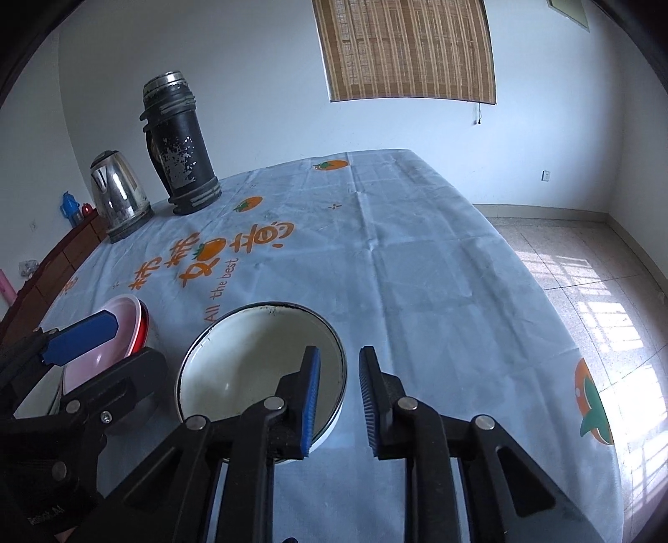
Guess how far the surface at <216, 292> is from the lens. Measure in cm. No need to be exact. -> 26 cm
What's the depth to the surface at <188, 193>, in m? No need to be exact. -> 0.46 m
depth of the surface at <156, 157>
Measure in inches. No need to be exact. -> 17 in
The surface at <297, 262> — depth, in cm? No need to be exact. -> 28 cm
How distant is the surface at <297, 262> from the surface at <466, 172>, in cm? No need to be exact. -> 184 cm
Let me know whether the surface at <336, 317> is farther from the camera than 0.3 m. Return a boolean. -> false
